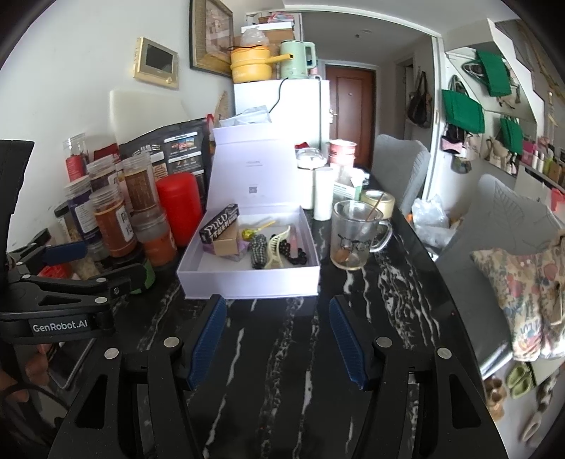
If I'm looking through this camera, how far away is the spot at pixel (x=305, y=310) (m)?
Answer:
0.318m
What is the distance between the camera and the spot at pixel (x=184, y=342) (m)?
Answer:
0.076m
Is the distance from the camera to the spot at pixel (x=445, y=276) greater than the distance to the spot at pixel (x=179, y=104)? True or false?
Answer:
false
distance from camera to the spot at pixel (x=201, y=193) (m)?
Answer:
0.537m
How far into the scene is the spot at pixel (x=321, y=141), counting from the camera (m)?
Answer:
1.082m
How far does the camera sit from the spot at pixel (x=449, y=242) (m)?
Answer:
0.509m
